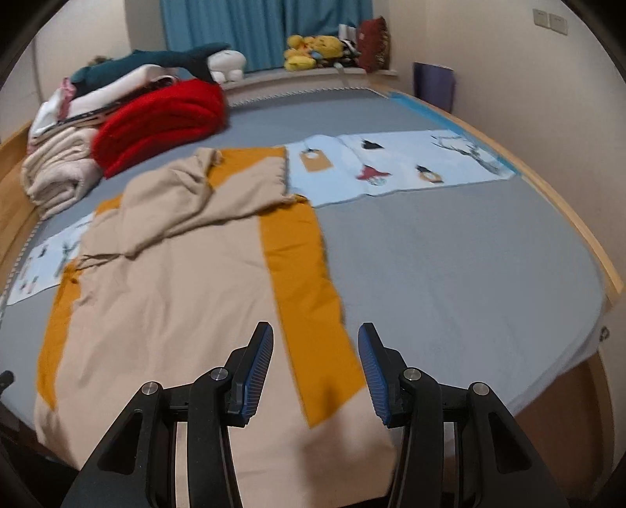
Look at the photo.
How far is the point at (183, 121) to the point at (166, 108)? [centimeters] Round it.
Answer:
Approximately 9cm
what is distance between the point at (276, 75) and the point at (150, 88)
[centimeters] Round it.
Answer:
Approximately 68cm
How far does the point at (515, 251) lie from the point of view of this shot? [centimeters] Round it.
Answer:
Approximately 32cm
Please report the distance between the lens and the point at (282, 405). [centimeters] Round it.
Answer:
Approximately 21cm
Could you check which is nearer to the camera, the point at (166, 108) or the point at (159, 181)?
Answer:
The point at (159, 181)
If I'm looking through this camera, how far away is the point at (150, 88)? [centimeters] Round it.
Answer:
Approximately 59cm
